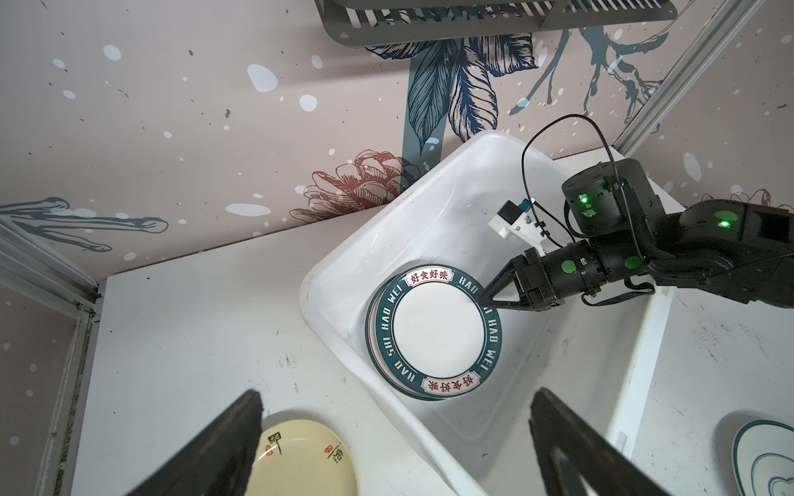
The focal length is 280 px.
Prompt: how far ahead along the gripper direction is the white plastic bin seen at (313,277)
[A] 0.759 meters
[B] 0.476 meters
[C] 0.186 meters
[D] 0.298 meters
Response: [C]

Prompt: Is the white plastic bin seen at (313,277) further left than the gripper is?
[A] Yes
[B] No
Response: [A]

